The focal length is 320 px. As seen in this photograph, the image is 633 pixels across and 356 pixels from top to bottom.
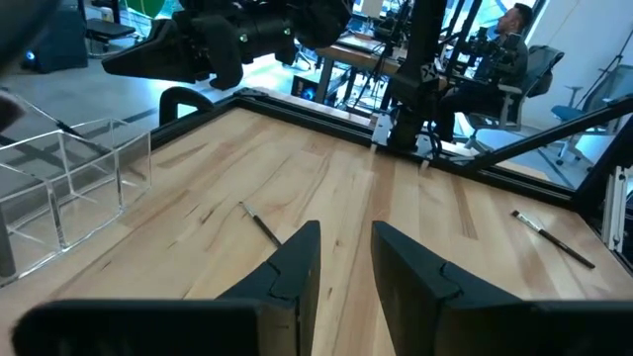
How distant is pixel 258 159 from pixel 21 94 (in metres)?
2.709

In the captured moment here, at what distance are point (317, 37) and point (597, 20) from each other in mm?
4010

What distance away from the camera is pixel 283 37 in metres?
0.379

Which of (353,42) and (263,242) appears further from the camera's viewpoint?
(353,42)

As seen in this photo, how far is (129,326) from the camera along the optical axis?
36mm

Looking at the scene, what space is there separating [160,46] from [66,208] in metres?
0.200

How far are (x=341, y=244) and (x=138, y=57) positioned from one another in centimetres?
29.1

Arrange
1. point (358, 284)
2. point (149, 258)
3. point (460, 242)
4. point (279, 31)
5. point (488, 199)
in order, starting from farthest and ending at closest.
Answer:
point (488, 199)
point (460, 242)
point (279, 31)
point (358, 284)
point (149, 258)

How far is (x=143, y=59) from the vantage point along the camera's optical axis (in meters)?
0.305

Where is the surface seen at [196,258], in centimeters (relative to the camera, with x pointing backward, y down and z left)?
(-32.0, 7.8, 12.2)

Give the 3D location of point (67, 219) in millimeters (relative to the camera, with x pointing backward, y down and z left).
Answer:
(-325, 39, 257)

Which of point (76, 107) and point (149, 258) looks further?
point (76, 107)

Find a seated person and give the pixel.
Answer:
(506,44)

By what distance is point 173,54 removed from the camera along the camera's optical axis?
0.303 metres

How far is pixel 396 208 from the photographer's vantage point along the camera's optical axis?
48.5 cm

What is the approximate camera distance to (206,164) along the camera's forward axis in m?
0.473

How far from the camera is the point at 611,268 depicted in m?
0.473

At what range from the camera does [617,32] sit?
9.910 feet
